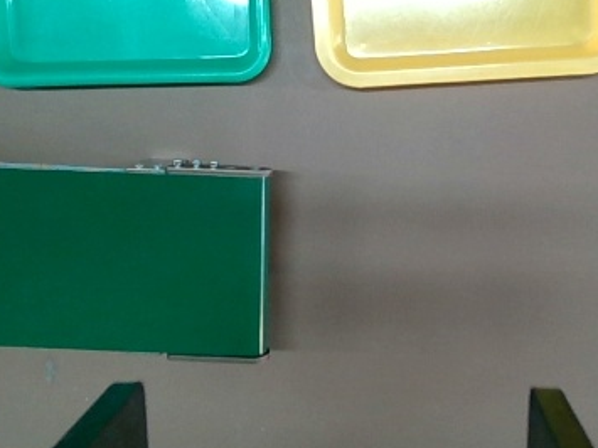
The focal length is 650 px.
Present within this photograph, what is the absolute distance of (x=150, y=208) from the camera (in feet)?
1.771

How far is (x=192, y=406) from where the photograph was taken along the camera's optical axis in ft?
2.125

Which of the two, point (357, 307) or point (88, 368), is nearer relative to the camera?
point (357, 307)

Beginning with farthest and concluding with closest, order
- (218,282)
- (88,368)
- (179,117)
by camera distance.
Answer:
(88,368)
(179,117)
(218,282)

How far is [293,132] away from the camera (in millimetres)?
578

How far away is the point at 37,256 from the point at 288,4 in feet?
0.960

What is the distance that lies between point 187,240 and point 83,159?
0.142 metres

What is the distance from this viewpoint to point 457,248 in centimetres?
58.0

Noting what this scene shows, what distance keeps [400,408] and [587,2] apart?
1.329 ft

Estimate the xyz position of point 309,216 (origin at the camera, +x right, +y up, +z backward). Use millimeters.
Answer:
(10, 8, -592)

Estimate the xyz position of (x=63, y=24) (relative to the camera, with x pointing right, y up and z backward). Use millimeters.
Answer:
(-204, 175, -586)

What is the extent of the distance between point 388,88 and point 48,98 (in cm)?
30.1

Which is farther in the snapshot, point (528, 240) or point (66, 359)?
point (66, 359)

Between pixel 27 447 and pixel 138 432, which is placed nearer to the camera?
pixel 138 432

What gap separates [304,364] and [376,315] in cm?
8.2

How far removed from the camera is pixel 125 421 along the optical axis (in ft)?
0.487

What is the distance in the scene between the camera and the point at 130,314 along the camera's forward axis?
1.836 feet

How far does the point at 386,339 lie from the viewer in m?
0.608

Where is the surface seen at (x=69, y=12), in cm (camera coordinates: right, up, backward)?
(-19.8, 18.5, -58.2)

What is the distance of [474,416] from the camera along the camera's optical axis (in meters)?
0.613

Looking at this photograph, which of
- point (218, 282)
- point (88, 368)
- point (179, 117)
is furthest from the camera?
point (88, 368)

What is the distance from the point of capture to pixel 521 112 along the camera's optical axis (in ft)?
1.792

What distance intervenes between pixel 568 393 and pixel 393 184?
0.257m
